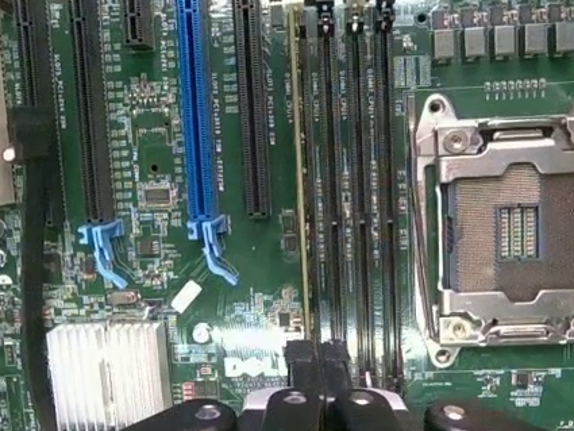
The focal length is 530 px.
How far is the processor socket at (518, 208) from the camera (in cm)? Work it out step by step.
True span ≈ 8.4 cm
Opposite edges: (516, 120), (522, 344)
Apparent span = sqrt((522 - 516)^2 + (344 - 120)^2) = 224 px
Distance = focal length * true span / apparent span = 530 * 8.4 / 224 = 19.9 cm
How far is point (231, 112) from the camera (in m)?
0.203
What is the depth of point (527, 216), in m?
0.197
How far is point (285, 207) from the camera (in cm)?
20.5
